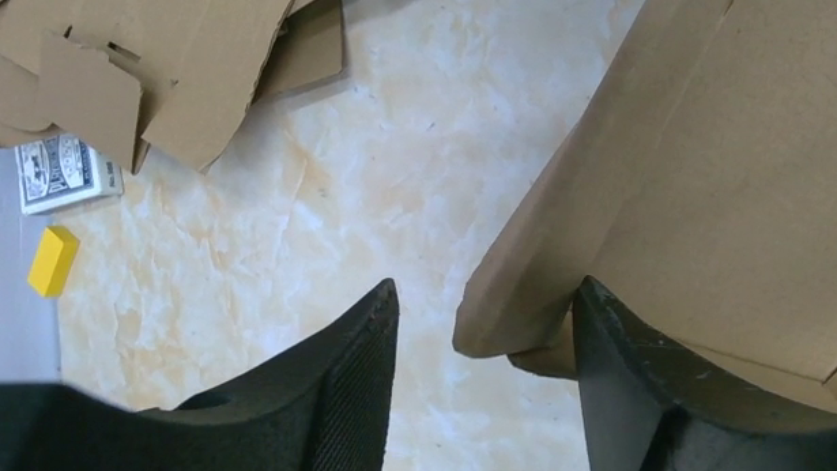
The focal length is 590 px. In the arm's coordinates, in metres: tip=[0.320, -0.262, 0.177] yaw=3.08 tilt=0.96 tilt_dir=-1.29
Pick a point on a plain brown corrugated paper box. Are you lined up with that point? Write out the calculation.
Plain brown corrugated paper box: pixel (794, 187)
Where the gripper would land if lowered vertically: (488, 291)
Error right in the image ≈ 0.072 m
Error up in the image ≈ 0.029 m
Image right, in the arm's axes = (cos(yaw), sin(yaw)) = (cos(3.08), sin(3.08)) = (-0.998, 0.062)
Image up, in the arm's axes = (-sin(yaw), cos(yaw)) = (-0.062, -0.998)
Move = error right × image right + error up × image up = 0.072 × (-0.998, 0.062) + 0.029 × (-0.062, -0.998) = (-0.074, -0.024) m
Target = tip + move = (0.320, -0.262) + (-0.074, -0.024) = (0.246, -0.286) m
Distance to move = √((-0.074)² + (-0.024)²) = 0.078 m
Lined up (within 0.02 m)? 0.078 ≥ 0.02, so no
